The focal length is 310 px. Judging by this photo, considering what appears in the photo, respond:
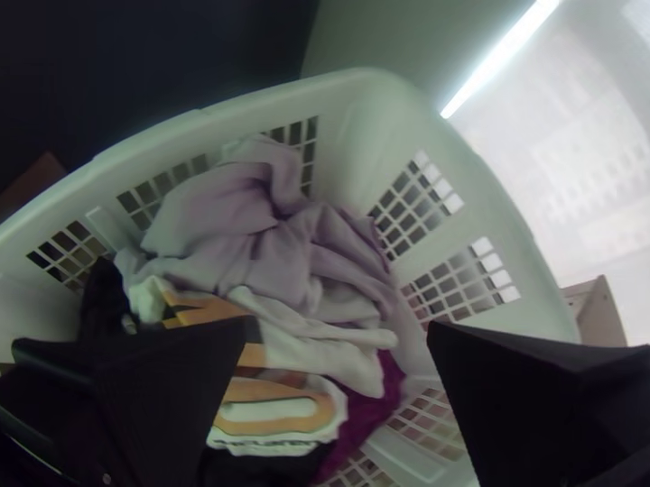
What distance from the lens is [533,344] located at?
0.192ft

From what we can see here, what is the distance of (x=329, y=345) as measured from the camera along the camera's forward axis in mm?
261

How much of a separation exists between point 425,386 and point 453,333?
359 mm

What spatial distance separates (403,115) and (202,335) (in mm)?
313

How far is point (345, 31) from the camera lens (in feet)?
2.45

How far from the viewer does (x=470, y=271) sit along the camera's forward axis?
0.33 m

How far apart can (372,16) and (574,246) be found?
2.349 feet

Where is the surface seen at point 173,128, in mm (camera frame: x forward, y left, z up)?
(234, 131, 100)

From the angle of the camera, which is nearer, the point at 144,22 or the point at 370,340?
the point at 370,340

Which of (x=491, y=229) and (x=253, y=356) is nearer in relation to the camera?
(x=253, y=356)

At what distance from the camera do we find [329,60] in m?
0.87

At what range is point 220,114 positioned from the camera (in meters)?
0.25

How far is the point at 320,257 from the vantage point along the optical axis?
1.210 feet

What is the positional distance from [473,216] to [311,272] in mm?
194

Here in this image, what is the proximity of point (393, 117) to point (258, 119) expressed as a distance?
0.15 metres

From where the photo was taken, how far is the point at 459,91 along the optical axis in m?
0.56

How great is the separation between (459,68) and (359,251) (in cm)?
45.7

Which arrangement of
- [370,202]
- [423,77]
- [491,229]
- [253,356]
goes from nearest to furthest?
[253,356]
[491,229]
[370,202]
[423,77]

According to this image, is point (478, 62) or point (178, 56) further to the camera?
point (178, 56)

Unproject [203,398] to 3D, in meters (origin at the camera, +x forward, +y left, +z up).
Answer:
(0.077, 0.035, -0.044)

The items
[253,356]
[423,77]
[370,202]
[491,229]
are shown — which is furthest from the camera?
[423,77]

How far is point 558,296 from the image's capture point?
9.67 inches

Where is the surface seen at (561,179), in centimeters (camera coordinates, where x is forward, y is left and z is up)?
(44.3, -43.4, 12.0)
